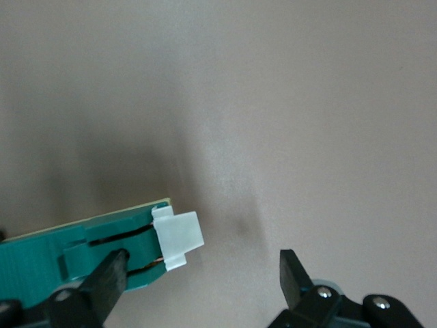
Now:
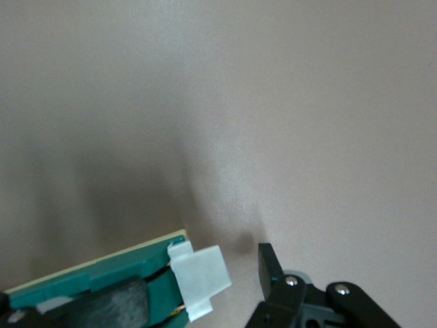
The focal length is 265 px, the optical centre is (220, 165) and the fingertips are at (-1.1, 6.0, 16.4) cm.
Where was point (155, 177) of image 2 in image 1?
[146, 151]
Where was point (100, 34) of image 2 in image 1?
[105, 19]
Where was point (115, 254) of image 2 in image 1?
[108, 214]
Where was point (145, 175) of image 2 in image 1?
[137, 149]
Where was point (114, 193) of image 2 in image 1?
[110, 163]
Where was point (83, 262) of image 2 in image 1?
[81, 219]
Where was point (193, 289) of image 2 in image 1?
[171, 244]
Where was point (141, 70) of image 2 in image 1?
[140, 55]
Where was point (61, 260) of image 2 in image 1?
[62, 217]
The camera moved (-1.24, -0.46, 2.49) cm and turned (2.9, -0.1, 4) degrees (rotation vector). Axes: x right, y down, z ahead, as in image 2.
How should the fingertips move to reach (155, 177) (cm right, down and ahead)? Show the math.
Same point in image 1: (146, 151)
Lens distortion: small
With the camera's turn undone = (146, 151) rotated by (-2.9, 0.1, -4) degrees = (146, 170)
Parallax in x = 146 - 155 = -9 px, too small to triangulate
Depth ≈ 17.5 cm
Right of the camera = (x - centre x) * depth / focal length = (155 - 220) * 17.5 / 265 = -4.3 cm
Down from the camera = (y - centre y) * depth / focal length = (177 - 165) * 17.5 / 265 = 0.8 cm
From the fingertips = (right, down, depth) - fingertips = (-4.3, 0.8, 17.5) - (-1.1, 6.0, 16.4) = (-3.2, -5.2, 1.1) cm
If I closed now, would that point be between the fingertips? no
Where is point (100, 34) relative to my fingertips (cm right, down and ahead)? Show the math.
Same point in image 1: (105, 19)
Lens distortion: small
With the camera's turn undone = (105, 19) rotated by (-2.9, 0.1, -4) degrees = (99, 44)
Parallax in y = 44 - 34 = 10 px
Pixels from centre = 44 - 165 = -121 px
Depth = (focal length * move down - pixels from centre * move ahead) / parallax = (265 * (-0.46) - (-121) * 2.49) / 10 = (-121.9 - (-301.29)) / 10 = 179.39 / 10 = 17.9 cm
Right of the camera = (x - centre x) * depth / focal length = (100 - 220) * 17.9 / 265 = -8.1 cm
Down from the camera = (y - centre y) * depth / focal length = (34 - 165) * 17.9 / 265 = -8.8 cm
From the fingertips = (right, down, depth) - fingertips = (-8.1, -8.8, 17.9) - (-1.1, 6.0, 16.4) = (-7.0, -14.8, 1.5) cm
If I closed now, would that point be between the fingertips? no
